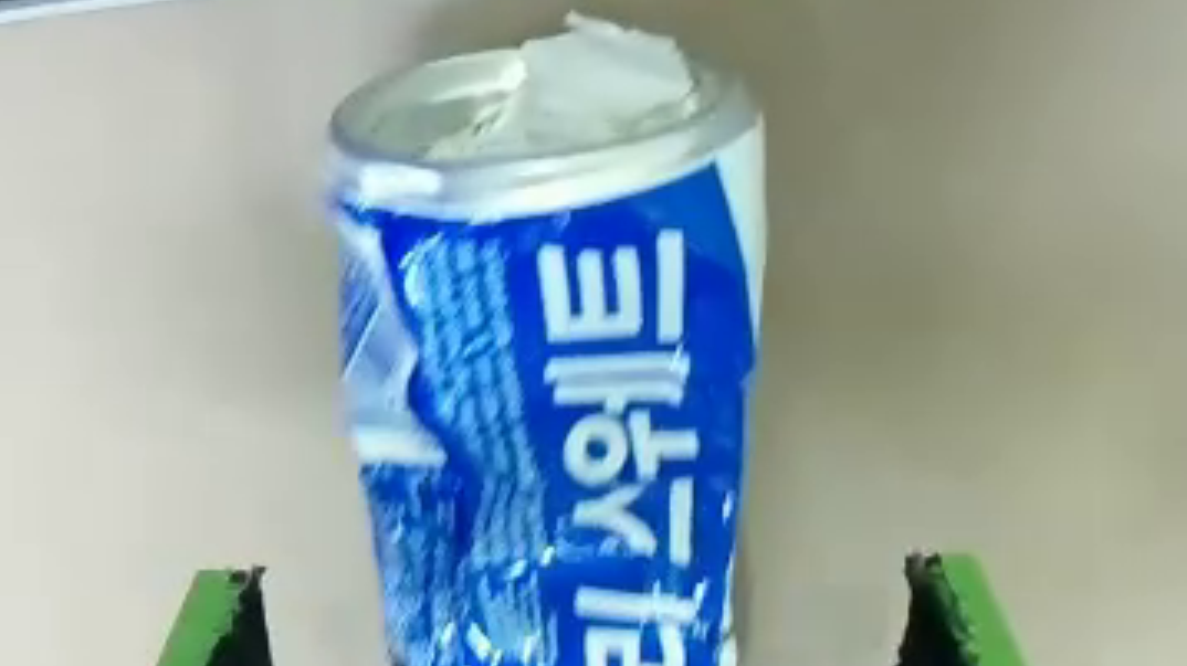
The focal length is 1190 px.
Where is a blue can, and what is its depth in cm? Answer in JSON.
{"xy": [552, 283], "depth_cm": 12.5}
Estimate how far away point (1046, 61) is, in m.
0.152
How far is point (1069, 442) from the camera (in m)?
0.174
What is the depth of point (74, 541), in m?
0.215
